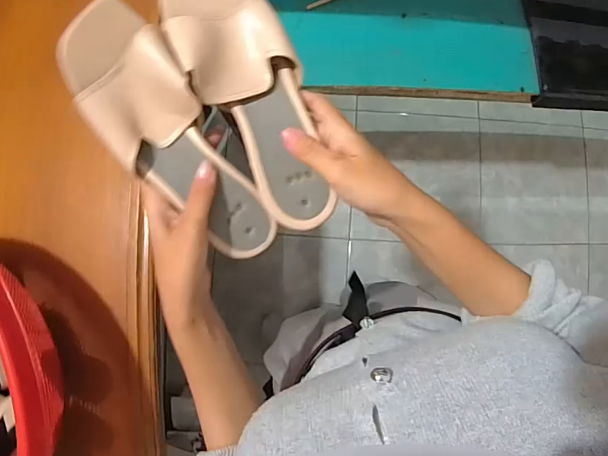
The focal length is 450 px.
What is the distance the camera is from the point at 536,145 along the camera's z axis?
126.3 centimetres

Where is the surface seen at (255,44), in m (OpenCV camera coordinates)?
(-0.038, -0.141, 0.324)

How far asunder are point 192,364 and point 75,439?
0.410 metres

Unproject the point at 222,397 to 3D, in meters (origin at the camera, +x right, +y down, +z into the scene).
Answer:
(-0.069, 0.149, 0.364)

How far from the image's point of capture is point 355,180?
30.6cm

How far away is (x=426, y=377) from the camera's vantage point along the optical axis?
246 millimetres

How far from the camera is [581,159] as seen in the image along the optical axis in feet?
4.108

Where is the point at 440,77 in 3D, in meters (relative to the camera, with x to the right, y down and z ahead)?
(0.245, -0.262, 0.734)

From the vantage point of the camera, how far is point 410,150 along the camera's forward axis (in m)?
1.312

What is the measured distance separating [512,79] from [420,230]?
560mm

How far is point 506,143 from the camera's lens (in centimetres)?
127.2

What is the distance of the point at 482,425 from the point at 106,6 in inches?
14.54

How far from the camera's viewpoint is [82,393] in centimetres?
58.3

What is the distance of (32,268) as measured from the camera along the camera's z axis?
607 mm

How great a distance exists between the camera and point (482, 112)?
1.297 metres

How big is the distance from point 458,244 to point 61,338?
22.39 inches
